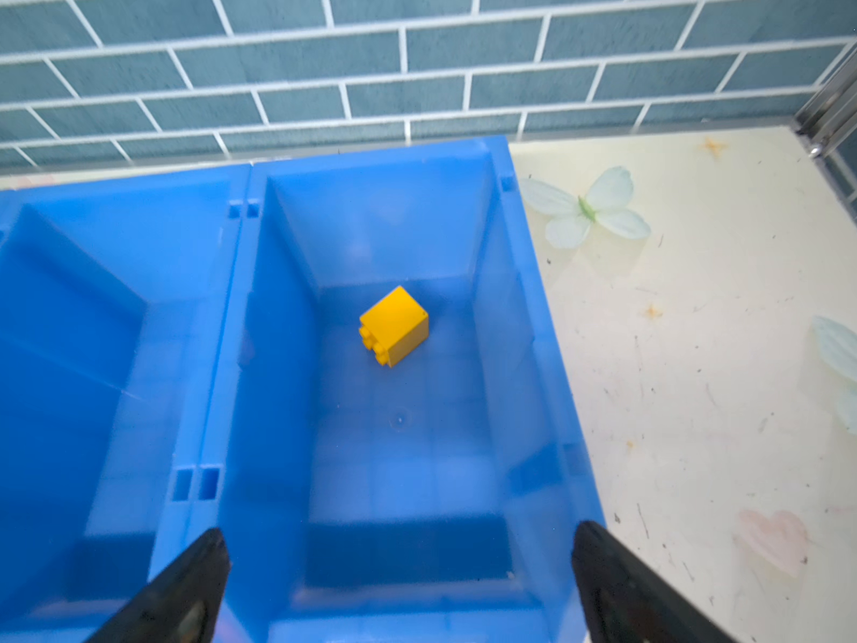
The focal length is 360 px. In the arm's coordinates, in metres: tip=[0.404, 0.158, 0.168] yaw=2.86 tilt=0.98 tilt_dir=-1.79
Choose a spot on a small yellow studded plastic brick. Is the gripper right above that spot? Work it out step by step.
Small yellow studded plastic brick: pixel (396, 322)
Going straight down, the gripper lands at: (414, 544)
Gap right in the image: about -0.008 m
Gap up in the image: about 0.128 m
Image right, in the arm's axes = (cos(yaw), sin(yaw)) = (cos(2.86), sin(2.86)) = (-0.961, 0.278)
Image up, in the arm's axes = (-sin(yaw), cos(yaw)) = (-0.278, -0.961)
Move = gap right * image right + gap up * image up = -0.008 * (-0.961, 0.278) + 0.128 * (-0.278, -0.961) = (-0.028, -0.125) m
New position = tip + move = (0.404, 0.158) + (-0.028, -0.125) = (0.376, 0.033) m
Length of the move = sqrt((-0.028)^2 + (-0.125)^2) = 0.128 m
Lined up (within 0.02 m)? 0.128 >= 0.02, so no
